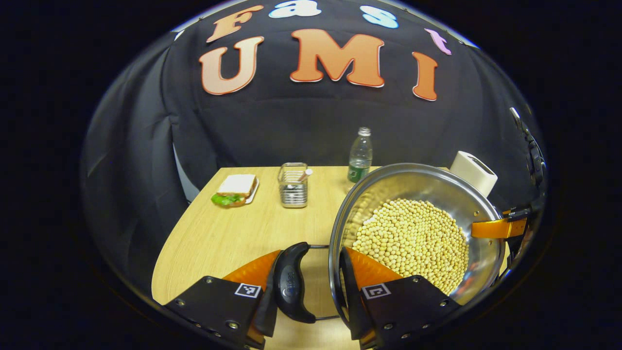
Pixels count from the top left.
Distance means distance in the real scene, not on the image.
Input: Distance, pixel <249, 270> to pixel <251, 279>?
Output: 1.3 cm
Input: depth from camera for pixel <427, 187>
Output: 19.2 cm
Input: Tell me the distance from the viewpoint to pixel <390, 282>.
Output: 6.5 cm
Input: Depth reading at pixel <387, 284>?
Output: 6.2 cm
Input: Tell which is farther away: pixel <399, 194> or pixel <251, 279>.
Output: Pixel <399, 194>
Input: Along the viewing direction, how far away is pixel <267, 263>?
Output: 10.2 cm
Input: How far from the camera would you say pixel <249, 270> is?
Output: 8.8 cm
